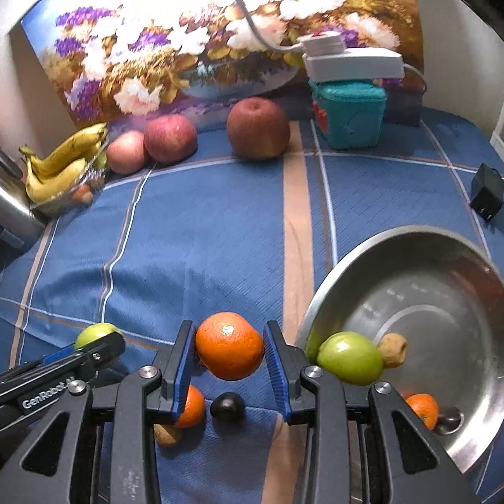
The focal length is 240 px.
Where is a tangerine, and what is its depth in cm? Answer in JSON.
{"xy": [229, 347], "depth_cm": 10.4}
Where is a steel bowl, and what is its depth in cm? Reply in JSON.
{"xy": [423, 284], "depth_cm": 16.0}
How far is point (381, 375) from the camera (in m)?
0.145
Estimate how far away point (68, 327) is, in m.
0.250
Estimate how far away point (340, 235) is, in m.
0.198
